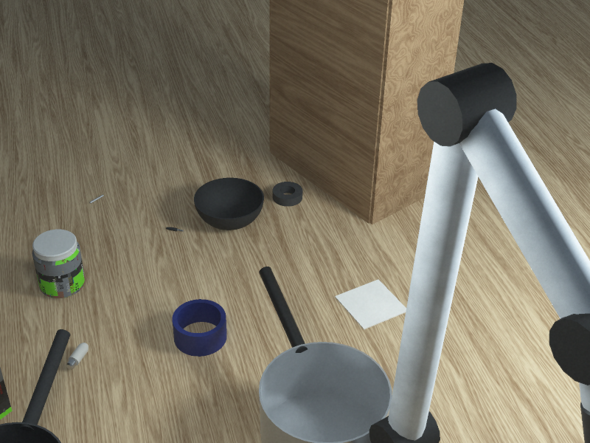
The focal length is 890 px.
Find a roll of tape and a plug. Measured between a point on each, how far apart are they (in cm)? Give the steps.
Roll of tape: pixel (199, 340), depth ≈ 150.9 cm
Plug: pixel (77, 355), depth ≈ 150.6 cm
Gap across the image ≈ 20.8 cm
Depth gap = 150.9 - 150.6 = 0.3 cm
Distance = sqrt(gap across the image^2 + depth gap^2) = sqrt(20.8^2 + 0.3^2) = 20.8 cm
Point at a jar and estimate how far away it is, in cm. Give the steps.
Location: (58, 263)
Edge pixels: (51, 229), (65, 297)
Apparent size = sqrt((65 - 51)^2 + (297 - 229)^2) = 69 px
Physical size ≈ 12.6 cm
Depth = focal length * physical size / apparent size = 890 * 12.6 / 69 = 162.5 cm
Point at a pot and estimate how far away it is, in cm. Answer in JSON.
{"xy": [318, 387], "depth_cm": 146.4}
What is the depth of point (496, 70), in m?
0.875
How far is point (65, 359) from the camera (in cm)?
152.1
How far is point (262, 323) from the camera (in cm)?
160.1
